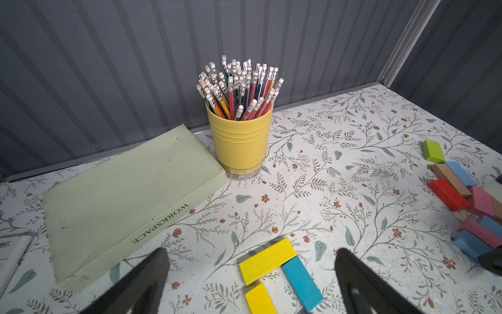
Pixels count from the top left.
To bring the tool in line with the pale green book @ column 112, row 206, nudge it left.
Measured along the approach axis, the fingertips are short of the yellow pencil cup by 0.203 m.
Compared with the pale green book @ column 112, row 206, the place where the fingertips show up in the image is lower.
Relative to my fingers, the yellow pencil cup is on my left.
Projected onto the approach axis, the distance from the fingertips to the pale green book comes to 0.166 m.
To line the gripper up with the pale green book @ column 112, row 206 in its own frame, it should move 0.233 m to the left and 0.116 m down.
